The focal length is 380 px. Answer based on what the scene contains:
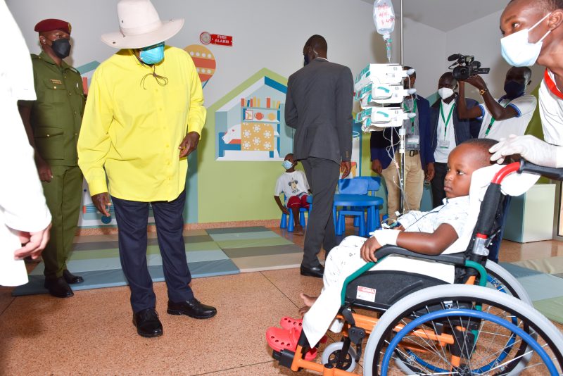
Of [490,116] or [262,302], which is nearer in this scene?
[262,302]

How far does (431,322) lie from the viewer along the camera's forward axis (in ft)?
3.84

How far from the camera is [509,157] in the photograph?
1.30 meters

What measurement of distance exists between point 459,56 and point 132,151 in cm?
229

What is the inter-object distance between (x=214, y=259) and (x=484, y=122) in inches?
92.3

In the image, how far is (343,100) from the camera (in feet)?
8.59

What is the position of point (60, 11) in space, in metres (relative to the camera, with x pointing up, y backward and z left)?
(1.77, -3.81, 2.22)

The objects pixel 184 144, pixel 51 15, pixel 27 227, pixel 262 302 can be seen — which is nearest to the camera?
pixel 27 227

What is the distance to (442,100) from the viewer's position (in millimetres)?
3344

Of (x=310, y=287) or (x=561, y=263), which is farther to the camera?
(x=561, y=263)

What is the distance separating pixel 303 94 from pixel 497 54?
3.05m

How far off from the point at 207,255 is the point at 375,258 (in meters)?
2.35

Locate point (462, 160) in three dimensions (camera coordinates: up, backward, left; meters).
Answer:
(0.10, -1.31, -0.62)

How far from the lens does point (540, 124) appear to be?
3.90 metres

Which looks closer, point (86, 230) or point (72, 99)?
point (72, 99)

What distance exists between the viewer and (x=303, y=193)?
447 centimetres

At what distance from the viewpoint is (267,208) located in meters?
4.77

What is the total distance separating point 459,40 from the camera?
506 centimetres

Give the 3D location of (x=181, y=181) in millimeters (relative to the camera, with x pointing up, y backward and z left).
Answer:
(34, -1937, 508)

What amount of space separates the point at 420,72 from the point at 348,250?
182 inches

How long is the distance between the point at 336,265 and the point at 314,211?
4.24 feet

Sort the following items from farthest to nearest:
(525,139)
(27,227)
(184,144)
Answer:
(184,144) > (525,139) > (27,227)

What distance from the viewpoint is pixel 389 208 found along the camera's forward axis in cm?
390
